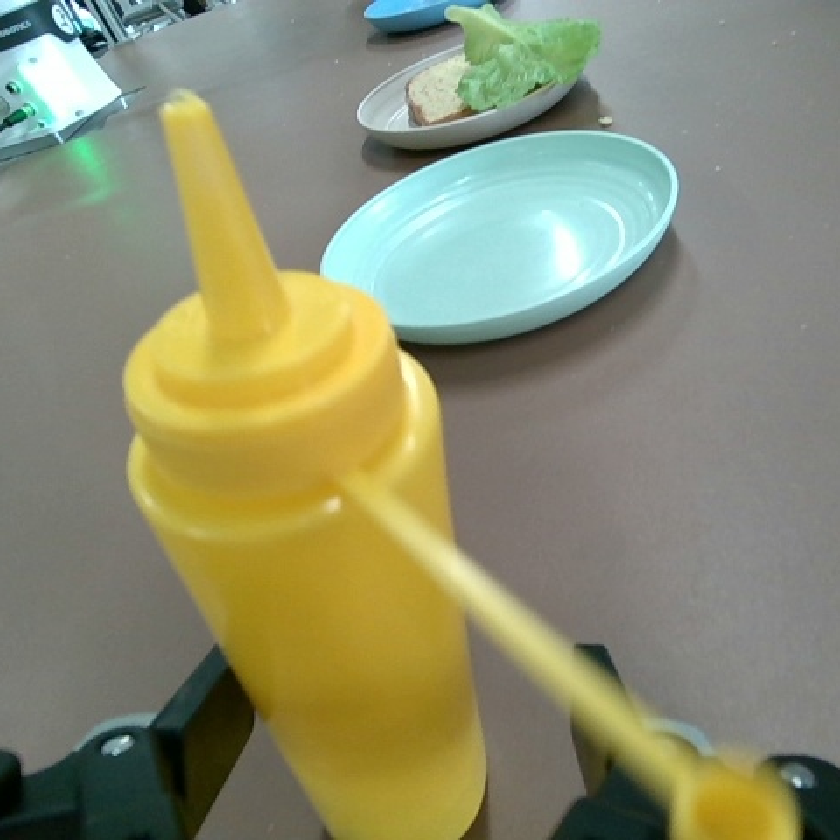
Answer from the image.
- Which is in closer range of the fingertips, the mint-green plate at x=487, y=245 or the yellow squeeze bottle at x=273, y=385?
- the yellow squeeze bottle
